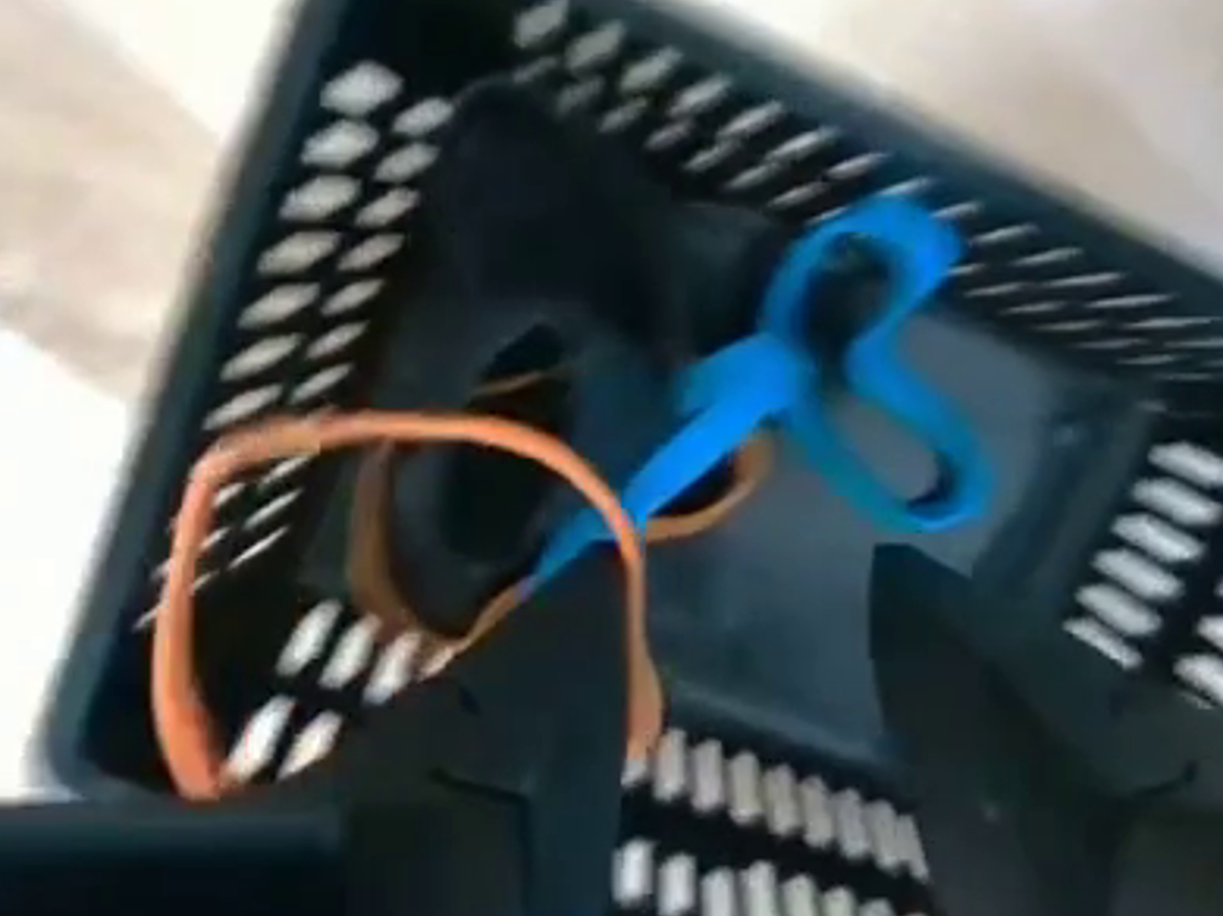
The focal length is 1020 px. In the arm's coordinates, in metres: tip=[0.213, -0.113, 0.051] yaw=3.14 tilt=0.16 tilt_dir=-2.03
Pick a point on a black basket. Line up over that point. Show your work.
Black basket: at (1174, 453)
Going straight down, the gripper lands at: (723, 491)
Offset right in the picture ≈ 0.079 m
Offset up in the picture ≈ -0.001 m
Picture right, in the arm's axes = (cos(yaw), sin(yaw)) = (cos(3.14), sin(3.14)) = (-1.000, 0.002)
Picture up, in the arm's axes = (-sin(yaw), cos(yaw)) = (-0.002, -1.000)
Move = offset right · picture right + offset up · picture up = 0.079 · (-1.000, 0.002) + (-0.001) · (-0.002, -1.000) = (-0.079, 0.001) m
New position = tip + move = (0.213, -0.113) + (-0.079, 0.001) = (0.134, -0.112) m
Distance to move = √((-0.079)² + 0.001²) = 0.079 m
Lined up before the move (within 0.02 m)? 0.079 ≥ 0.02, so no
